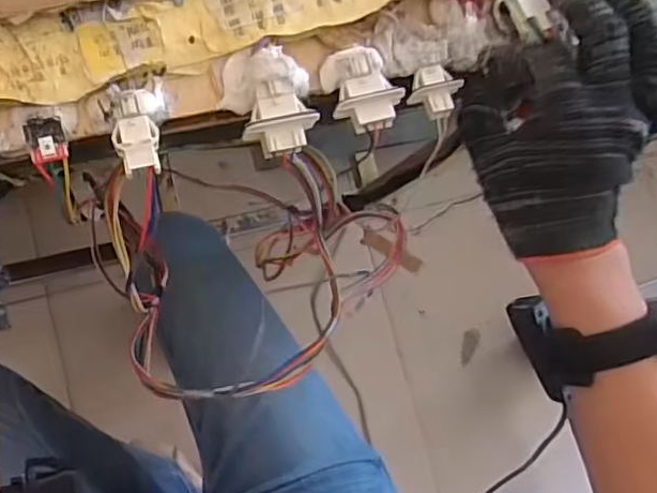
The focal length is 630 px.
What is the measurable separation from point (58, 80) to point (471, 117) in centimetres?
25.3

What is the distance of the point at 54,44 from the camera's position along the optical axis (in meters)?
0.344

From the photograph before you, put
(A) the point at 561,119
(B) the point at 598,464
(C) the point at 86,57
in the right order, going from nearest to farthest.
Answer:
(C) the point at 86,57
(A) the point at 561,119
(B) the point at 598,464

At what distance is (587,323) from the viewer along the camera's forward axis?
409 mm

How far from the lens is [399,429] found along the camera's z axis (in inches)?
46.88

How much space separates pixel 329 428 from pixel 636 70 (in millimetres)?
373

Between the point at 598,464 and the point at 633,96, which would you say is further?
the point at 598,464

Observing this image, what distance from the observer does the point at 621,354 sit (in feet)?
1.376

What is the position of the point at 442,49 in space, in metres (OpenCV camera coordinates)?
(0.065, -0.119, 0.407)

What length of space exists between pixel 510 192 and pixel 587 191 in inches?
1.59

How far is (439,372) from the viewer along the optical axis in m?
1.220

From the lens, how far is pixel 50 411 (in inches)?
25.95

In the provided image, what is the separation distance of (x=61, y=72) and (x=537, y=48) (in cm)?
27.5

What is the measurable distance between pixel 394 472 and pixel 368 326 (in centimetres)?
26.6

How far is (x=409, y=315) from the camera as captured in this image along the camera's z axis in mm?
1221

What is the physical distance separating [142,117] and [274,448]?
341mm

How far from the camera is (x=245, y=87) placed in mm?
372

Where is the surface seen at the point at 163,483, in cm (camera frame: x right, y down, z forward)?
(-20.9, 29.8, 75.6)

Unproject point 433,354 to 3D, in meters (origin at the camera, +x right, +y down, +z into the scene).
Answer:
(0.183, 0.202, 1.222)

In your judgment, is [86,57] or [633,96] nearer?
[86,57]

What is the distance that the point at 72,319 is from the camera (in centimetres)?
104.2

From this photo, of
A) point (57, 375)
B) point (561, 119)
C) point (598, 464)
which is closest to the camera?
point (561, 119)

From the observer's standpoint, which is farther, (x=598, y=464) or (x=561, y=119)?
(x=598, y=464)
